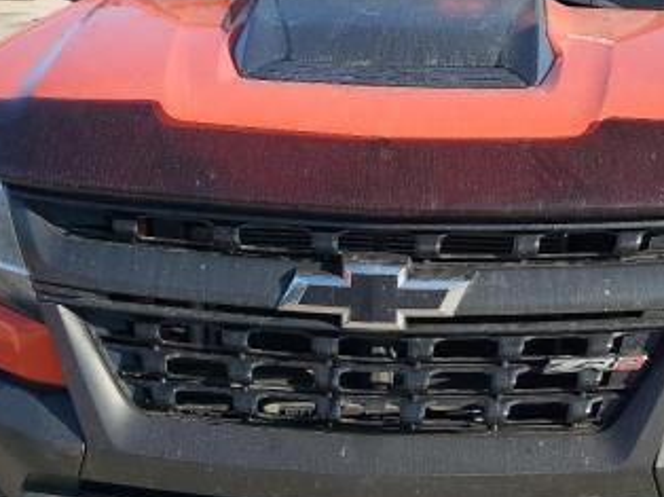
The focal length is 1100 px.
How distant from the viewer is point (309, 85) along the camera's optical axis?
7.08 feet

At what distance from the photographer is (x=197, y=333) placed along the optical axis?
1.95 m

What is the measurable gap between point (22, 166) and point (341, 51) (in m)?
0.75

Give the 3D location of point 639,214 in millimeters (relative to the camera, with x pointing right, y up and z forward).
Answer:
(519, 57, 1829)

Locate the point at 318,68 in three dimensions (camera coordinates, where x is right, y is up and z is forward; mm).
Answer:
(-28, 371, 2274)

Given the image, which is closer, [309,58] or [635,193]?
[635,193]

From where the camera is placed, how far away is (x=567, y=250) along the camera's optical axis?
1.88 m

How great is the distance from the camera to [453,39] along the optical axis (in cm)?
249

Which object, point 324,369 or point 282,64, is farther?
point 282,64

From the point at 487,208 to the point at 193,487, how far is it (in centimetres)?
71

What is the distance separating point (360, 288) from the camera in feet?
6.06

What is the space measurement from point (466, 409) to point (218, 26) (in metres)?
1.21

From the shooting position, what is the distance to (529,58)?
2.37 metres

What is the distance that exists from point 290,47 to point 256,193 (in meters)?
0.67

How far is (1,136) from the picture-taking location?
2.05 m

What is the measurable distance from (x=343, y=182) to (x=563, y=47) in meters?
0.87

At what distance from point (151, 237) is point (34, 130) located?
1.02 ft

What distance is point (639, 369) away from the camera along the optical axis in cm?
190

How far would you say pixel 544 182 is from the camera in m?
1.84

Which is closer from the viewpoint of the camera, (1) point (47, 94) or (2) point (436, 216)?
(2) point (436, 216)

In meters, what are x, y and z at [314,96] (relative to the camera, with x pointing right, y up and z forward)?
(-0.03, 0.29, 2.10)
